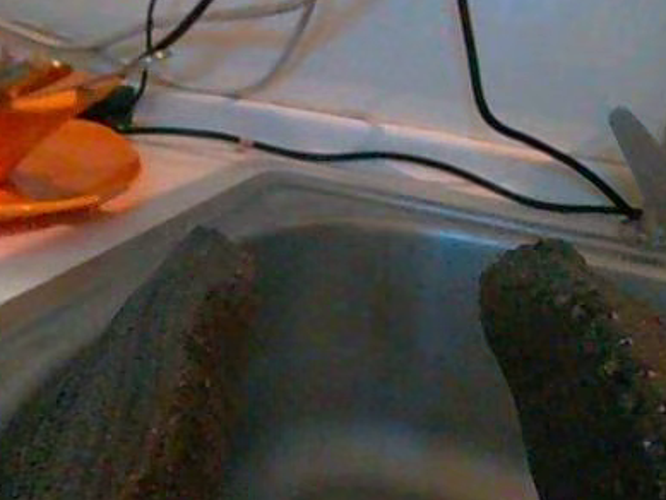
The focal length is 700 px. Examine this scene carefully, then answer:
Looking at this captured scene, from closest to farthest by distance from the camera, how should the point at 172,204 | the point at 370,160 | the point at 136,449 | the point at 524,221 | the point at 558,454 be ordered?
1. the point at 136,449
2. the point at 558,454
3. the point at 172,204
4. the point at 524,221
5. the point at 370,160

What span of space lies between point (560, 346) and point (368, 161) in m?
0.436

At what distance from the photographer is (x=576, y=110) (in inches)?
18.26

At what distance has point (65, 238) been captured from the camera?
320 millimetres

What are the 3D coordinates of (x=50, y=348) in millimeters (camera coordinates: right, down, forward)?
(-95, 33, 232)

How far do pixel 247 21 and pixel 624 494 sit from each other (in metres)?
0.486

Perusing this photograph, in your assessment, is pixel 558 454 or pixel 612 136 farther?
pixel 612 136

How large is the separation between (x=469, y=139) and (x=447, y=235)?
10.6 cm

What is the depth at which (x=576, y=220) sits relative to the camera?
17.99 inches

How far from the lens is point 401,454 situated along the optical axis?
0.444 m

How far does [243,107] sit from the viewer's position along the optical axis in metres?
0.525

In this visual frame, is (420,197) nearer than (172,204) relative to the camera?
No

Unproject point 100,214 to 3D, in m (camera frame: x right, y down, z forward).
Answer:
(-0.122, -0.018, 0.357)

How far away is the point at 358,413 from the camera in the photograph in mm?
439

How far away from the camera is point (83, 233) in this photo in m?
0.330

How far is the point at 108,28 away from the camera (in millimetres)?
535

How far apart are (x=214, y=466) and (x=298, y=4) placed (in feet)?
1.404
